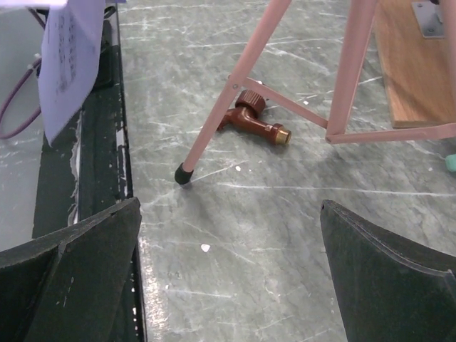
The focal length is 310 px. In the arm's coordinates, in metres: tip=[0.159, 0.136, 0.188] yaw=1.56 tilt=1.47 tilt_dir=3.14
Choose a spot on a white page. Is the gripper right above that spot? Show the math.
White page: pixel (65, 102)
Going straight down, the gripper lands at: (254, 295)
Offset right in the picture ~ -0.119 m
Offset up in the picture ~ 0.091 m
Picture right, in the arm's axes = (cos(yaw), sin(yaw)) = (cos(1.56), sin(1.56)) = (0.011, 1.000)
Picture up, in the arm's axes = (-sin(yaw), cos(yaw)) = (-1.000, 0.011)
Move = offset right * picture right + offset up * picture up = -0.119 * (0.011, 1.000) + 0.091 * (-1.000, 0.011) = (-0.092, -0.118) m
New position = tip + move = (0.159, 0.136) + (-0.092, -0.118) = (0.067, 0.018) m
Length of the move = sqrt((-0.092)**2 + (-0.118)**2) = 0.150 m
Lined up (within 0.02 m)? 0.150 >= 0.02, so no
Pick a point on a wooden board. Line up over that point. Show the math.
Wooden board: pixel (413, 57)
Going straight down, the gripper lands at: (254, 295)
Offset right in the picture ~ 0.244 m
Offset up in the picture ~ 0.320 m
Picture right, in the arm's axes = (cos(yaw), sin(yaw)) = (cos(1.56), sin(1.56)) = (0.011, 1.000)
Picture up, in the arm's axes = (-sin(yaw), cos(yaw)) = (-1.000, 0.011)
Move = offset right * picture right + offset up * picture up = 0.244 * (0.011, 1.000) + 0.320 * (-1.000, 0.011) = (-0.317, 0.248) m
New position = tip + move = (0.159, 0.136) + (-0.317, 0.248) = (-0.158, 0.384) m
Length of the move = sqrt((-0.317)**2 + 0.248**2) = 0.402 m
Lined up before the move (within 0.02 m)? 0.402 >= 0.02, so no
